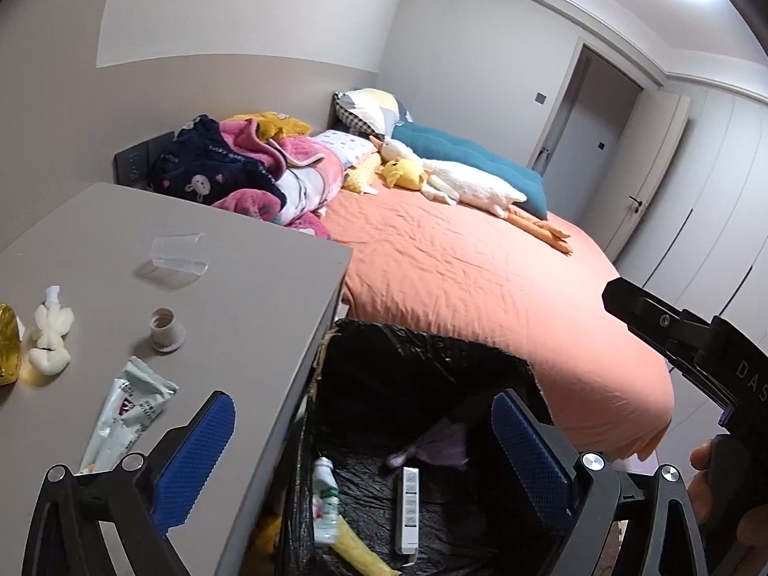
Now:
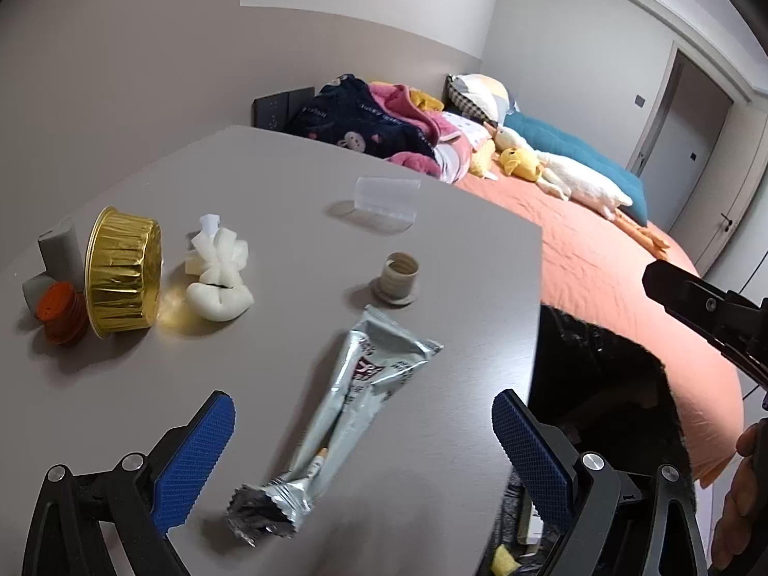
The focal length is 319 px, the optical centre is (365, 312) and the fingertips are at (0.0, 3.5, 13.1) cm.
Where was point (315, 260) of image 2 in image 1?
[116, 319]
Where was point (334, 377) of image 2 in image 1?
[101, 415]
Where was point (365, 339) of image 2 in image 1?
[126, 384]
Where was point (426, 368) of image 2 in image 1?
[175, 403]
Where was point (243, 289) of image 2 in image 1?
[62, 350]
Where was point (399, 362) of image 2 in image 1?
[145, 401]
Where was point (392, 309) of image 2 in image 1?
[162, 355]
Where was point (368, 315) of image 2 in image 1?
[130, 365]
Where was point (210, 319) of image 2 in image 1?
[45, 374]
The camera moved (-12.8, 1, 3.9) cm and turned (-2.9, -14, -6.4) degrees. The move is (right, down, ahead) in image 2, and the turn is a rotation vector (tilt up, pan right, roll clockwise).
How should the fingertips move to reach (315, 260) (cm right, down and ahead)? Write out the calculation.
Match in image 1: (116, 319)
Lens distortion: too large to triangulate
Depth ≈ 23.6 cm
Right of the camera ≈ -3.8 cm
Down from the camera ≈ -4.0 cm
From the fingertips = (right, down, depth) - fingertips = (-3.8, -4.0, 23.6) - (0.0, 3.5, 13.1) = (-3.8, -7.5, 10.5) cm
Between the fingers? no
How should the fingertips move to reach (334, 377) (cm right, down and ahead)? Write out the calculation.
Match in image 1: (101, 415)
Lens distortion: too large to triangulate
Depth ≈ 15.7 cm
Right of the camera = (x - centre x) * depth / focal length = (334 - 365) * 15.7 / 319 = -1.5 cm
Down from the camera = (y - centre y) * depth / focal length = (377 - 312) * 15.7 / 319 = 3.2 cm
From the fingertips = (right, down, depth) - fingertips = (-1.5, 3.2, 15.7) - (0.0, 3.5, 13.1) = (-1.5, -0.3, 2.6) cm
Between the fingers? no
